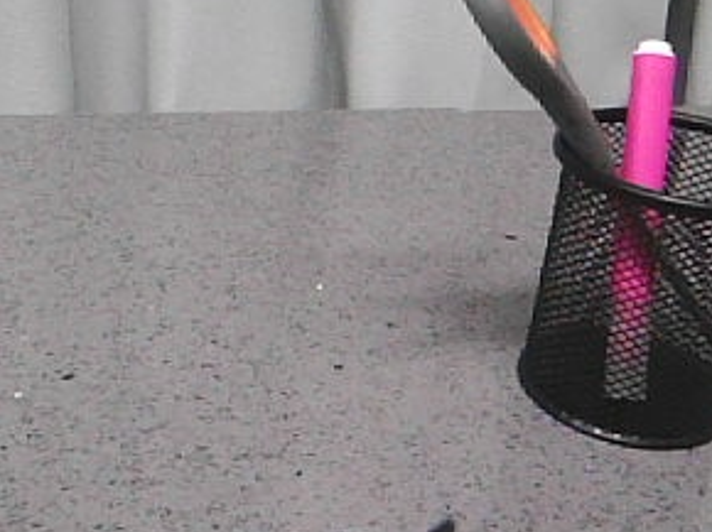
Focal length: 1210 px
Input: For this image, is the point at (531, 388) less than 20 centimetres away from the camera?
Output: nope
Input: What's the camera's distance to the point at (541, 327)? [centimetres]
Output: 42.6 centimetres
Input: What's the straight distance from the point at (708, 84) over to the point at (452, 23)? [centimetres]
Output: 20.8 centimetres
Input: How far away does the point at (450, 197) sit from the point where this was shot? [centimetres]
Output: 59.6 centimetres
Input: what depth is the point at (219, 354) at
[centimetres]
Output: 44.6 centimetres
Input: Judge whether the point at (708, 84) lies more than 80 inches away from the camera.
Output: nope
